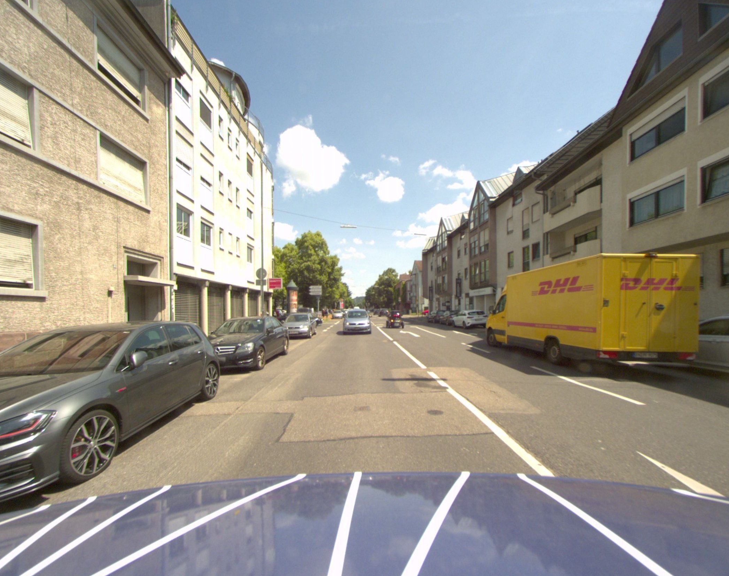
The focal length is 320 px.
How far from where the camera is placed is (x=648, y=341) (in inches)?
266

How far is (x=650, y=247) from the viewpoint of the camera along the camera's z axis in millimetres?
12976

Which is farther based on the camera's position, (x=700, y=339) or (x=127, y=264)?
(x=127, y=264)

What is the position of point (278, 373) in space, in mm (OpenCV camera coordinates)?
(-2328, 2302, 8342)

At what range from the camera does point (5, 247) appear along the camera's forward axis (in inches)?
251

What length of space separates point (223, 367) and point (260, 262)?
14979 mm

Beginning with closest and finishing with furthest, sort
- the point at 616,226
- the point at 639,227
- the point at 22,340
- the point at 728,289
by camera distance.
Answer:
the point at 22,340 < the point at 728,289 < the point at 639,227 < the point at 616,226

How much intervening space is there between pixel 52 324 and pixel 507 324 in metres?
12.8

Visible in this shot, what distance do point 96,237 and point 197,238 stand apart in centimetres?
520

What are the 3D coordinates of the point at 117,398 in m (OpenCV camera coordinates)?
(-2.65, 1.19, 3.27)

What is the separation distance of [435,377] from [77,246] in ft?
30.8

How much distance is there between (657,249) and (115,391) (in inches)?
673

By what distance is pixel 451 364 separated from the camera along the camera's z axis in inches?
359

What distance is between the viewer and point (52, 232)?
7.25 metres

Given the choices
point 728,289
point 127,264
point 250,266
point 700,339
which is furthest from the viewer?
point 250,266

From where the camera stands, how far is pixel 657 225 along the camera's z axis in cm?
1272

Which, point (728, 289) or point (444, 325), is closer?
point (728, 289)

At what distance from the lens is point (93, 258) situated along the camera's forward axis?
832 cm

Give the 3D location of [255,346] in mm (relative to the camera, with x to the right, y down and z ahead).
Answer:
(-2812, 1516, 8085)

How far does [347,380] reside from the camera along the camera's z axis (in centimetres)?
720

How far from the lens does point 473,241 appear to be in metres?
33.3

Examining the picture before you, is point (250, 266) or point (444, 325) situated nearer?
point (250, 266)

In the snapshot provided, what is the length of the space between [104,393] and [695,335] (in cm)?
1030
